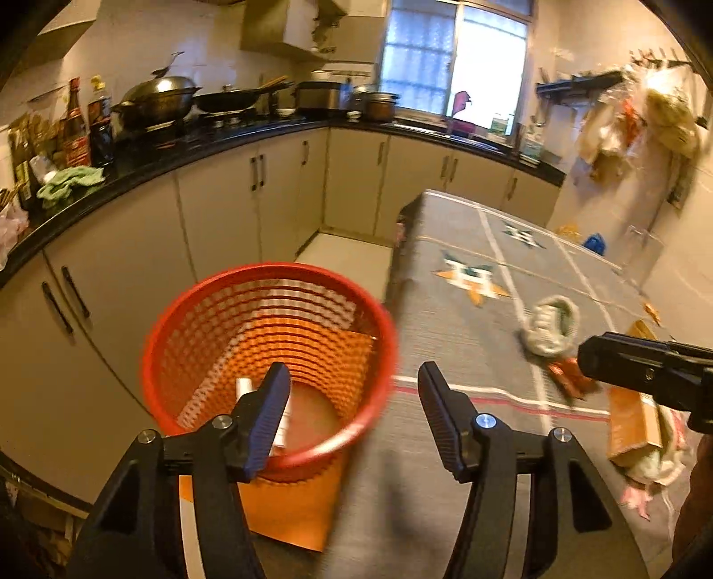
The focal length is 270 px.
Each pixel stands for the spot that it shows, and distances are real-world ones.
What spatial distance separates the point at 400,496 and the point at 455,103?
1.94 m

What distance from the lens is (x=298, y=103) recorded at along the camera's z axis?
4.324 ft

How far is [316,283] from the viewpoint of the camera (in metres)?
0.28

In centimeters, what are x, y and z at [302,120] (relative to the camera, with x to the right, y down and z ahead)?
(-26.8, -91.5, 119.2)

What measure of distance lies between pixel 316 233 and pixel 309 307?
1.57 meters

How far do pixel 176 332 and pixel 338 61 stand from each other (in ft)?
7.26

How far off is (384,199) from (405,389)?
1.55 m

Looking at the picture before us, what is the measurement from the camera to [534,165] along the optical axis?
1455mm

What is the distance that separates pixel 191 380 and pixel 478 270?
36.0cm

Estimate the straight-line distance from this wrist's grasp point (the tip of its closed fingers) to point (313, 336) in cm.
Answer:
18.0

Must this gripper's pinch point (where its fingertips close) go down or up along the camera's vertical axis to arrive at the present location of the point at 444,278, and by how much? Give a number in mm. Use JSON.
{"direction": "up", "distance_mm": 56}

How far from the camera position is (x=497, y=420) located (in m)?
0.07

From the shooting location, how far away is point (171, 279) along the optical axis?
63.4 cm

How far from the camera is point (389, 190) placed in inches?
60.77

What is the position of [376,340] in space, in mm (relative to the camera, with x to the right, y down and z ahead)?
(18, 36, 222)

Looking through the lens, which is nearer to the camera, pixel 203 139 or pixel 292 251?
pixel 203 139

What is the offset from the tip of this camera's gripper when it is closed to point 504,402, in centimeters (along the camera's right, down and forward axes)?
(11.7, 4.8, 4.9)

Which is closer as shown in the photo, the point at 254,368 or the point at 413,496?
the point at 413,496

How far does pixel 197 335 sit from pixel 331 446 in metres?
0.18

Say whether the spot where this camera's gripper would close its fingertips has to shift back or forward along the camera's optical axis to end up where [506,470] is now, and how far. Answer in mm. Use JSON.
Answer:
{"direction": "back", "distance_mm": 79}

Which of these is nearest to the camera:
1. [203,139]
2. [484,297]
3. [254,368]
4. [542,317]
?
[542,317]

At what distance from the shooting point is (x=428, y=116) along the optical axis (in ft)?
5.52

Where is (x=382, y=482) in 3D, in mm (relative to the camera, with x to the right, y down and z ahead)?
(16, 108, 132)

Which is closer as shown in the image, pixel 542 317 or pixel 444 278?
pixel 542 317

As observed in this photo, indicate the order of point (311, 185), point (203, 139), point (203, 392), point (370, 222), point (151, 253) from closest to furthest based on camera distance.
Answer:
point (203, 392), point (151, 253), point (203, 139), point (311, 185), point (370, 222)

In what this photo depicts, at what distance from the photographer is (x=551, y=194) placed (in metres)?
1.24

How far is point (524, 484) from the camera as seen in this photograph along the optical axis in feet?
0.41
